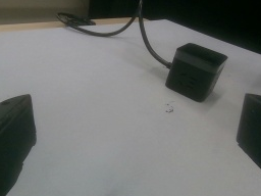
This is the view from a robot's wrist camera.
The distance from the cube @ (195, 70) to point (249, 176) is 5.2 inches.
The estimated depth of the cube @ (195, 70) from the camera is 11.4 inches.
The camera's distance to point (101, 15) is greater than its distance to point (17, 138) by 55.0 inches.
